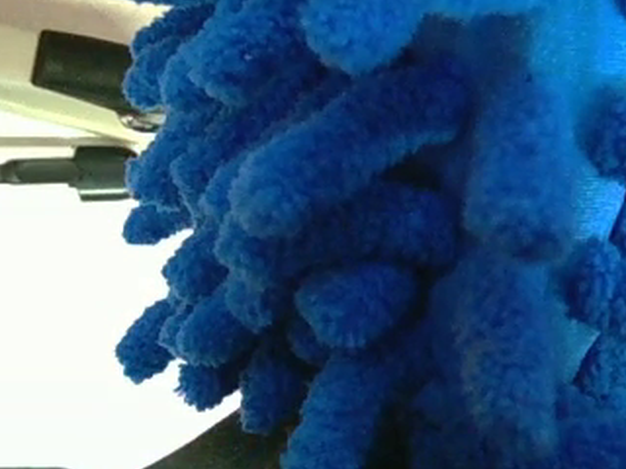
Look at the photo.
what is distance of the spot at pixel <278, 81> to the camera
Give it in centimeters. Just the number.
7.7
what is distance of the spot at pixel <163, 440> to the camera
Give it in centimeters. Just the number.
40.6
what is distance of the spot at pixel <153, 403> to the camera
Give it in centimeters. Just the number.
40.5
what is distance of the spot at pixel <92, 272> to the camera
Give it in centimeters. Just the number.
39.7
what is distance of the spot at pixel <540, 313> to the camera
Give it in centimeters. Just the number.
6.8
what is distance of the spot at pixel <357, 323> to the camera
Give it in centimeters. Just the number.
7.2
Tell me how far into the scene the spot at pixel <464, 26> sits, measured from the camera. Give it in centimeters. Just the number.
6.9
